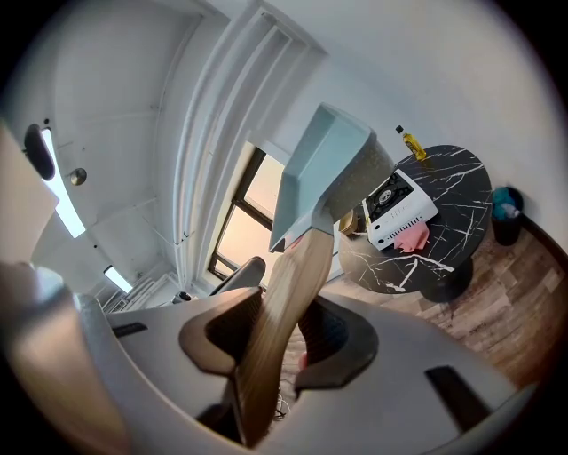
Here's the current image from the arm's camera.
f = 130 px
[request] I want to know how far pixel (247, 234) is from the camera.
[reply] About 229.7 cm
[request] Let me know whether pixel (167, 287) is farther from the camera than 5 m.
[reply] No
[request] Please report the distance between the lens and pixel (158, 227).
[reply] About 264.7 cm
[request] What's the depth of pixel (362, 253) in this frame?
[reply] About 56.4 cm
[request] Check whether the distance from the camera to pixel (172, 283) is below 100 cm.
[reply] No
